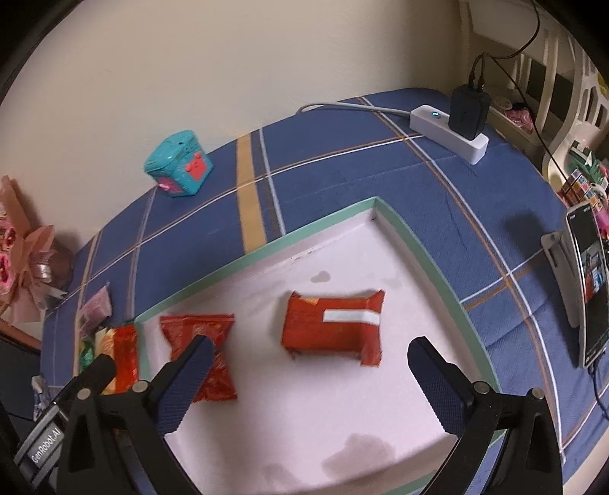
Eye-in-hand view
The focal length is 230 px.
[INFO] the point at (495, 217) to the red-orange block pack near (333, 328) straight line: 8.4 inches.
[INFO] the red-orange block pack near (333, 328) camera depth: 6.4 inches.
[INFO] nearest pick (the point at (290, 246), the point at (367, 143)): The point at (290, 246).
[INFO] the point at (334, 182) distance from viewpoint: 10.2 inches.
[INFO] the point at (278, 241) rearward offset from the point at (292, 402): 1.5 inches.
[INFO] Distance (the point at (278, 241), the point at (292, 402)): 5.4 inches.
